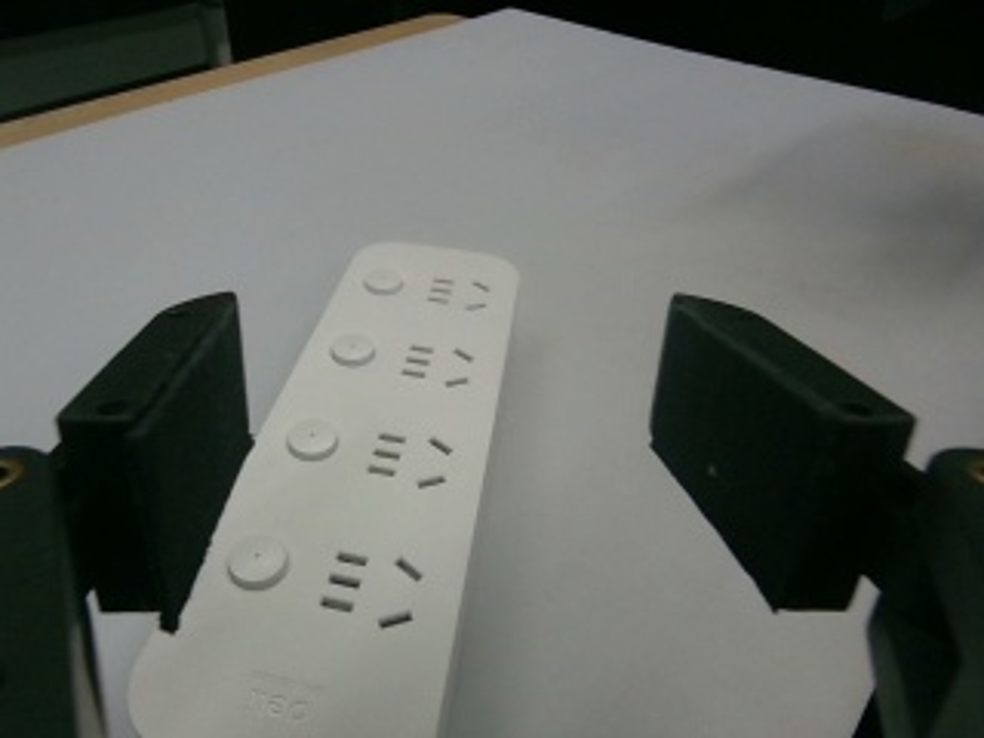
> Which way, left or right, is the wrong direction to pan the camera to centre the white power strip?
[A] right [B] left
[A] right
> If someone accidentally deleted half the image and the white power strip survived, which half went, left or right?
[A] right [B] left
[A] right
> Is the round button at (259, 558) lost if only the right half of the frame is kept?
[A] yes [B] no
[A] yes
> After a horizontal flip (left swapped with right), which half of the image would the round button at (259, 558) be in, right or left?
[A] left [B] right
[B] right
